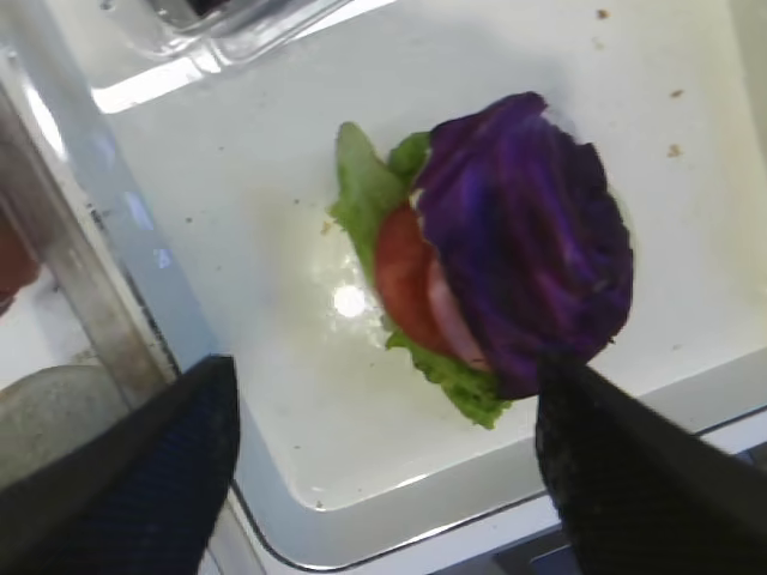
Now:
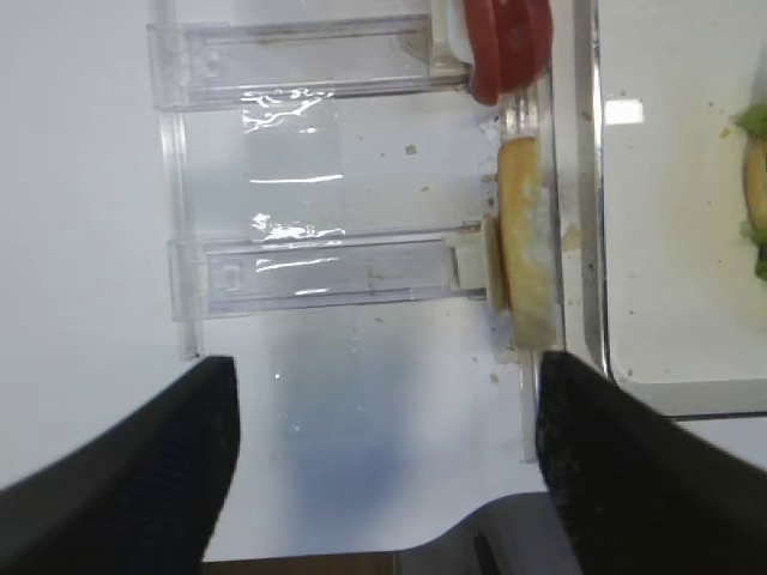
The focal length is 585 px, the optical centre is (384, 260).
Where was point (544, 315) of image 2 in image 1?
out of view
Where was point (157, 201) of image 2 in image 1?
out of view
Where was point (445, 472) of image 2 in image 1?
out of view
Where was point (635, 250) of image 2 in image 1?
[275, 384]
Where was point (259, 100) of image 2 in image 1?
out of view
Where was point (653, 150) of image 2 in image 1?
[251, 273]
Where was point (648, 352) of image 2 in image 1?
[331, 477]
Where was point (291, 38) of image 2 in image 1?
out of view
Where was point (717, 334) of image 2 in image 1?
[395, 436]
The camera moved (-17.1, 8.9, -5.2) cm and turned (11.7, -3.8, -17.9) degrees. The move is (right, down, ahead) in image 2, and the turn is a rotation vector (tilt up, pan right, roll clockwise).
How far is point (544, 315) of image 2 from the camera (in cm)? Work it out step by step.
Match in image 1: out of view, so can't triangulate
Depth by eye ≈ 20.1 cm
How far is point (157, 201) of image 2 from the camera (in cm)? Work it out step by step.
Match in image 1: out of view, so can't triangulate
Depth by eye ≈ 28.6 cm
